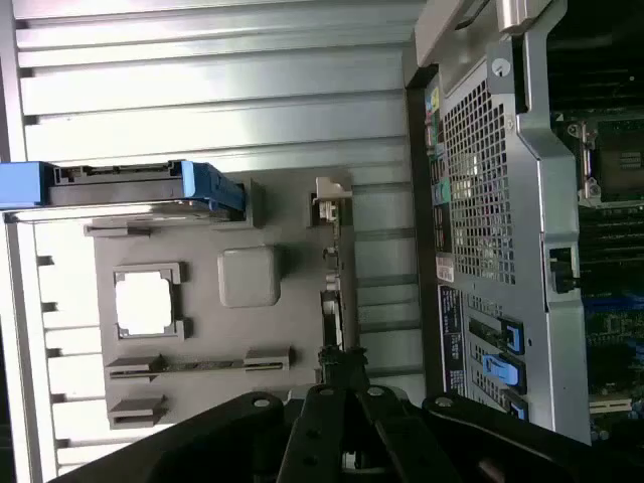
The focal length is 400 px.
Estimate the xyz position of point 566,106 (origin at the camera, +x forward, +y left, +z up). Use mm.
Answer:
(314, -196, 112)

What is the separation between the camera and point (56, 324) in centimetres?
33.7

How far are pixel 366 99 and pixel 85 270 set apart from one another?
279 millimetres

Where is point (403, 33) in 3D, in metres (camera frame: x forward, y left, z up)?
(0.326, -0.068, 0.177)

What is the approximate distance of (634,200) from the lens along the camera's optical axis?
12.47 inches

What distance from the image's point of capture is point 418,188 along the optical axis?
316 millimetres

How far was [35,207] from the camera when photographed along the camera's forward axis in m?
0.177

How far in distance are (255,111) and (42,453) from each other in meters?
0.346

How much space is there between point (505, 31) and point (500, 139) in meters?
0.049

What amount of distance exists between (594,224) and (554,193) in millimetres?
191

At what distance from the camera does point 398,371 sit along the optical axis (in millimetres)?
334

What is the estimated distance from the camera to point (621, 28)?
294 mm

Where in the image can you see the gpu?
(332, 303)

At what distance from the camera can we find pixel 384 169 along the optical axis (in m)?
0.330

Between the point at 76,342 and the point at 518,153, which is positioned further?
the point at 76,342

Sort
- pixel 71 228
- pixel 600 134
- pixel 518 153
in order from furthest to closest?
pixel 71 228 > pixel 600 134 > pixel 518 153

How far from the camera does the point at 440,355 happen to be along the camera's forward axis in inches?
12.65

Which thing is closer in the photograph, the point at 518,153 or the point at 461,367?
the point at 518,153
